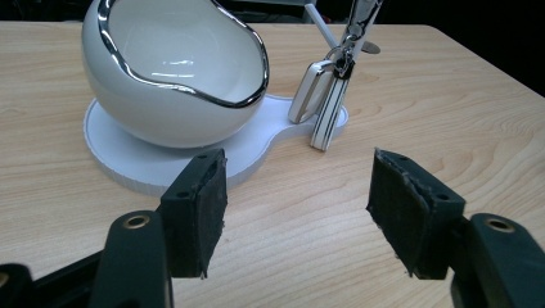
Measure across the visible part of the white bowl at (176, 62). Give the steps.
True size ≈ 12.8 cm
Edge pixels: (88, 73), (268, 73)
Size in pixels = 268 - 88 = 180 px
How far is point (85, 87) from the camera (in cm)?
28.3
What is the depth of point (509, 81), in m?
0.496
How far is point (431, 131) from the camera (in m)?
0.345
